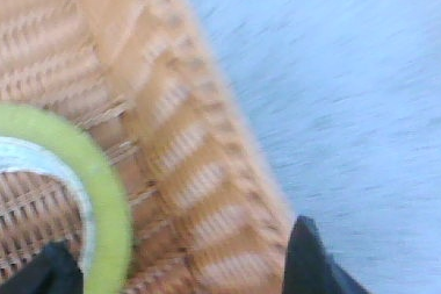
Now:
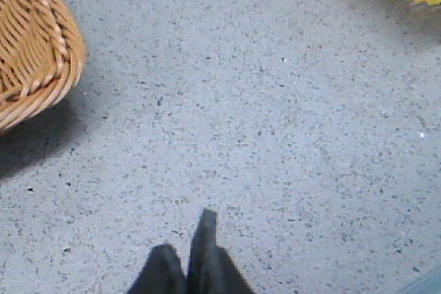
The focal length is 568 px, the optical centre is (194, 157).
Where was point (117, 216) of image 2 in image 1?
out of view
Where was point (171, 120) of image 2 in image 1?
out of view
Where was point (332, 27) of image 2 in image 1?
out of view
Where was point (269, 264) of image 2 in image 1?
out of view
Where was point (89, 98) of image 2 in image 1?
out of view
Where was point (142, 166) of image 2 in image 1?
out of view
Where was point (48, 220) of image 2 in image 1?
out of view
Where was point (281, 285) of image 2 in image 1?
out of view
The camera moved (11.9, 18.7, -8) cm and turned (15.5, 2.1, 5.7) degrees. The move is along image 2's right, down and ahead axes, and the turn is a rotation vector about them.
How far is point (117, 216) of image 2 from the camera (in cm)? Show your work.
In image 1: out of view, so can't triangulate
Depth: about 29.8 cm
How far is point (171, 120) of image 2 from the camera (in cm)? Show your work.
In image 1: out of view, so can't triangulate
Depth: about 33.1 cm
